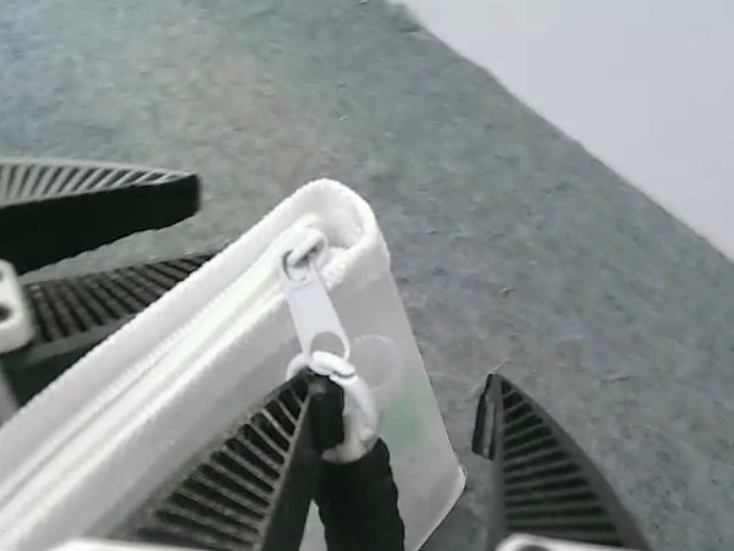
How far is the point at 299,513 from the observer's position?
10.1cm

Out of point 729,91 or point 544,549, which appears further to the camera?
point 729,91

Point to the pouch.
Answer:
[224,313]

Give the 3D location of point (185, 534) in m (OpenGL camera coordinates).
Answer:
(-0.026, -0.037, -0.081)

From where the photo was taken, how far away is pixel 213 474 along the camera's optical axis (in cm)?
9.2

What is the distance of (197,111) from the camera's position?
1.168 ft

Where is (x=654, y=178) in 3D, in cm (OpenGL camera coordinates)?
(20.9, 7.0, -39.8)

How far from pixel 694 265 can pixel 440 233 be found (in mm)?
174

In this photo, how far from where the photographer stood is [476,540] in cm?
26.9

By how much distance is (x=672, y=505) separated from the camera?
29.0 cm

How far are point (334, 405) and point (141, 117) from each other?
29.3cm

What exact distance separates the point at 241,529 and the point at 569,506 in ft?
0.166

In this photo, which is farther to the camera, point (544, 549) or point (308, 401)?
point (308, 401)

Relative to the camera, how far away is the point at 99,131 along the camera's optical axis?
1.121 ft

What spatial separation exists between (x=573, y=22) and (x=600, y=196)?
0.129 meters

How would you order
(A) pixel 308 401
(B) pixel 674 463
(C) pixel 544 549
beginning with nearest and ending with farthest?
(C) pixel 544 549
(A) pixel 308 401
(B) pixel 674 463

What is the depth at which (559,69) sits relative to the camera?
0.410 m

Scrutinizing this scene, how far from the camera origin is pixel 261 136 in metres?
0.354
